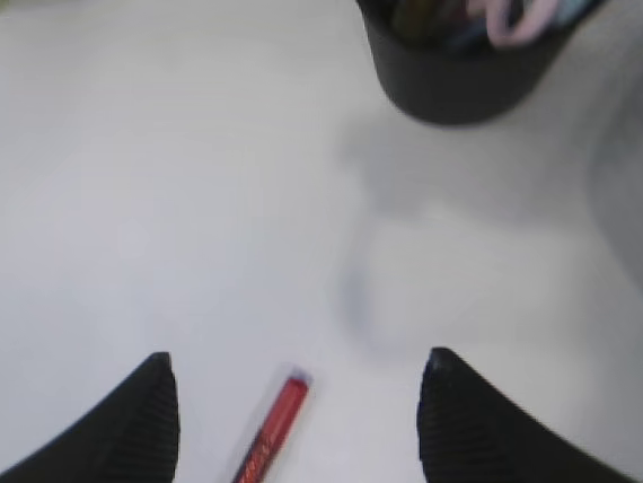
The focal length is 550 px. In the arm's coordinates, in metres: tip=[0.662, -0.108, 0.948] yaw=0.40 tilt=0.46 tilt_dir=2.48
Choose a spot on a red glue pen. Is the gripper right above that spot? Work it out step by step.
Red glue pen: pixel (258, 451)
Where the gripper would land: (362, 293)
Error right in the image ~ -0.050 m
Error up in the image ~ -0.078 m
Image right, in the arm's axes = (cos(yaw), sin(yaw)) = (cos(0.40), sin(0.40)) = (0.921, 0.389)
Image up, in the arm's axes = (-sin(yaw), cos(yaw)) = (-0.389, 0.921)
Move = error right * image right + error up * image up = -0.050 * (0.921, 0.389) + (-0.078) * (-0.389, 0.921) = (-0.016, -0.091) m
New position = tip + move = (0.662, -0.108) + (-0.016, -0.091) = (0.646, -0.199) m
Distance to move = sqrt((-0.016)**2 + (-0.091)**2) = 0.092 m
Lined up (within 0.02 m)? 0.092 >= 0.02, so no
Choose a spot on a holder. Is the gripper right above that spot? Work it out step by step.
Holder: pixel (456, 80)
Where the gripper would land: (362, 293)
Error right in the image ~ 0.037 m
Error up in the image ~ 0.078 m
Image right, in the arm's axes = (cos(yaw), sin(yaw)) = (cos(0.40), sin(0.40)) = (0.921, 0.389)
Image up, in the arm's axes = (-sin(yaw), cos(yaw)) = (-0.389, 0.921)
Move = error right * image right + error up * image up = 0.037 * (0.921, 0.389) + 0.078 * (-0.389, 0.921) = (0.004, 0.086) m
New position = tip + move = (0.662, -0.108) + (0.004, 0.086) = (0.666, -0.022) m
Distance to move = sqrt(0.004**2 + 0.086**2) = 0.086 m
Lined up (within 0.02 m)? 0.086 >= 0.02, so no
